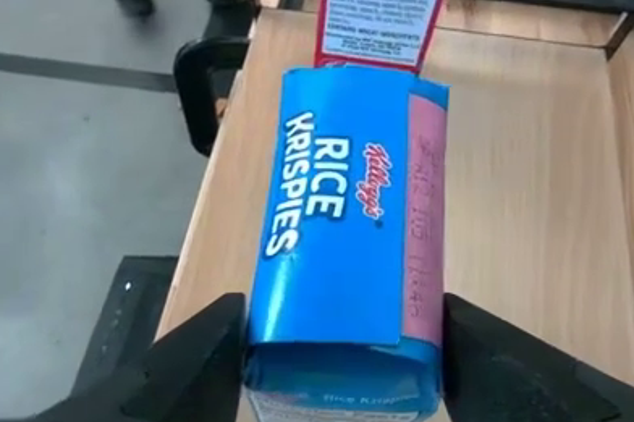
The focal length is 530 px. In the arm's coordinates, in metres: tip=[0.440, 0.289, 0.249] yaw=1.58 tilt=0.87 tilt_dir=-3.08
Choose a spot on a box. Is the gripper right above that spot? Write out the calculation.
Box: at (343, 367)
Where the gripper would land: (346, 318)
Offset right in the picture: about -0.001 m
Offset up in the picture: about -0.014 m
Picture right, in the arm's axes = (cos(yaw), sin(yaw)) = (cos(1.58), sin(1.58)) = (-0.009, 1.000)
Picture up, in the arm's axes = (-sin(yaw), cos(yaw)) = (-1.000, -0.009)
Move = offset right * picture right + offset up * picture up = -0.001 * (-0.009, 1.000) + (-0.014) * (-1.000, -0.009) = (0.014, -0.001) m
New position = tip + move = (0.440, 0.289) + (0.014, -0.001) = (0.454, 0.288) m
Distance to move = sqrt(0.014^2 + (-0.001)^2) = 0.014 m
Lined up (within 0.02 m)? 0.014 < 0.02, so yes
